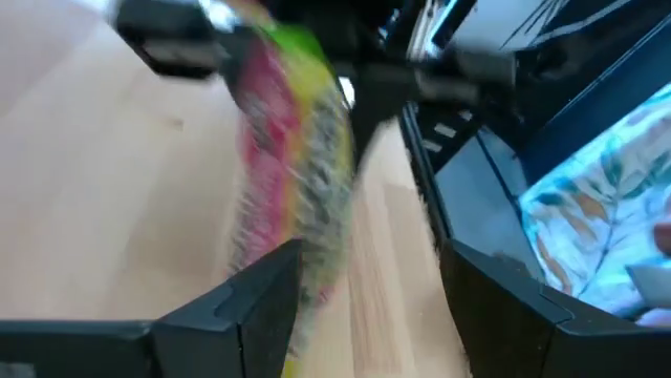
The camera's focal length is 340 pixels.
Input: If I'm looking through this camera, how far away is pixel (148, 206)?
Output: Approximately 213mm.
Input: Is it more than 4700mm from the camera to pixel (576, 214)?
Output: No.
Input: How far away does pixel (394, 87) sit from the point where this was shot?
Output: Approximately 158mm.
